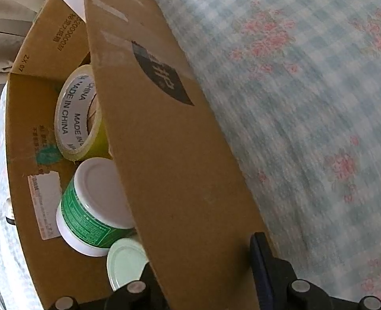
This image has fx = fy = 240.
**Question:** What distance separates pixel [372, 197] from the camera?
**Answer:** 17.9 centimetres

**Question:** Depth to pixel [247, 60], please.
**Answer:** 25.9 centimetres

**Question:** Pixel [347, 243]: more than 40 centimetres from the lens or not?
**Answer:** no

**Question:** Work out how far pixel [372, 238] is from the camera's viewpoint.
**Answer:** 17.4 centimetres

